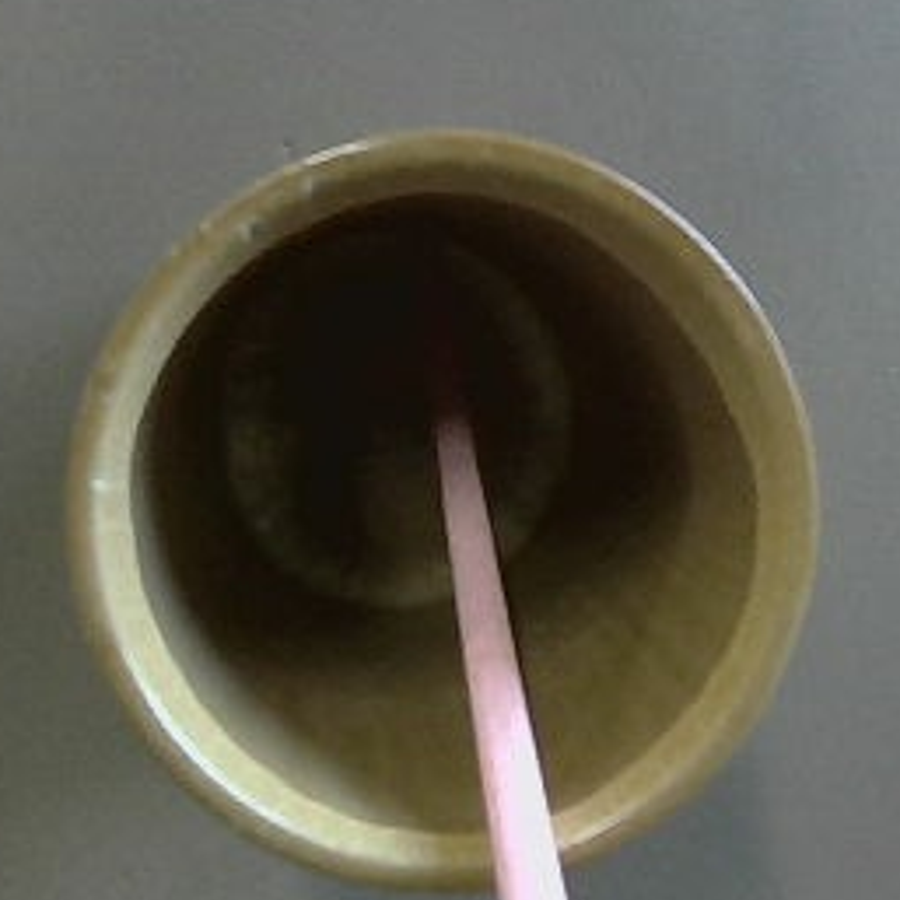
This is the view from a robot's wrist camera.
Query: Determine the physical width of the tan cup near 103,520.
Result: 3.2 inches
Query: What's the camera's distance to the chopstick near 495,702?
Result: 7.3 inches
